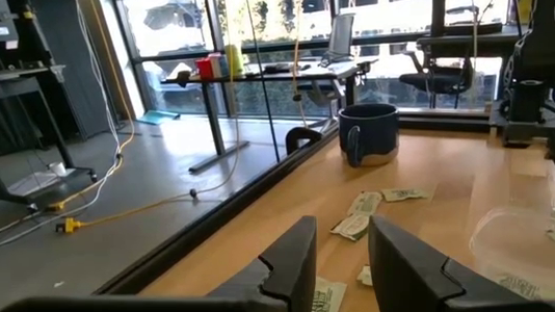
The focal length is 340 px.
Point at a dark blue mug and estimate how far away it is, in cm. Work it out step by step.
Pixel: (368, 120)
Endpoints: (340, 135), (398, 135)
Apparent size = 398 - 340 = 58 px
Real size ~ 10.1 cm
Distance = focal length * real size / apparent size = 340 * 10.1 / 58 = 59.2 cm
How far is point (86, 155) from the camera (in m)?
3.719
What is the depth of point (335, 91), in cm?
248.9
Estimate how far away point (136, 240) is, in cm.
208.6
